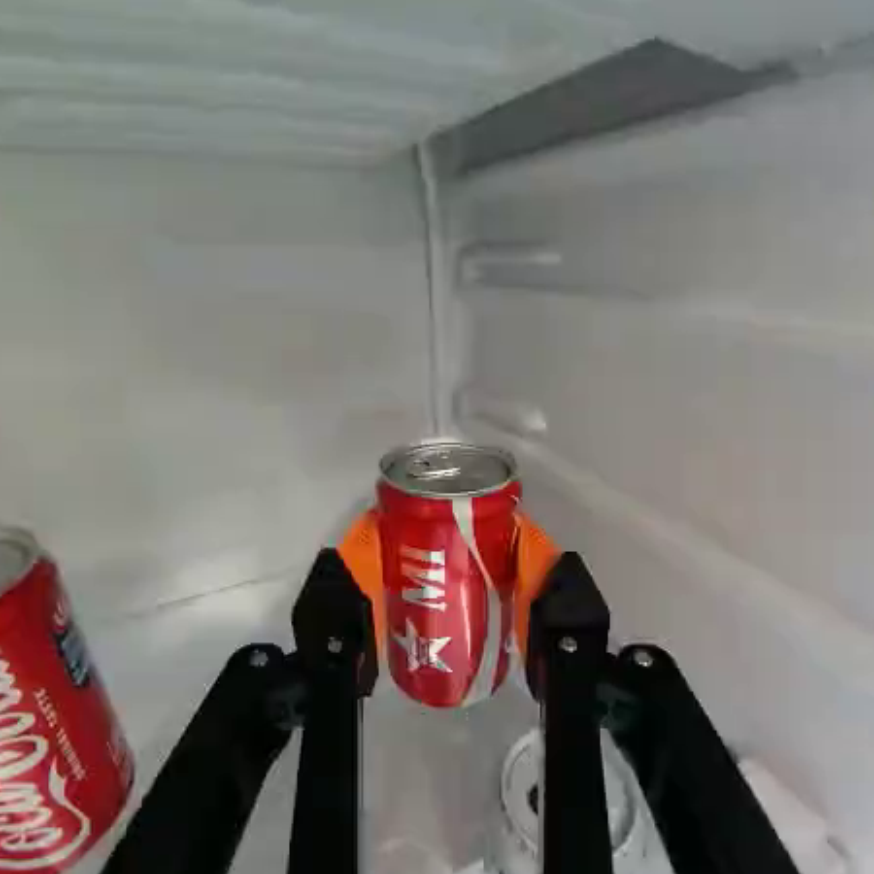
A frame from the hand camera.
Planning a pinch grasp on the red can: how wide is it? Around 3.8 centimeters
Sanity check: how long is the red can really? Around 8.3 centimeters
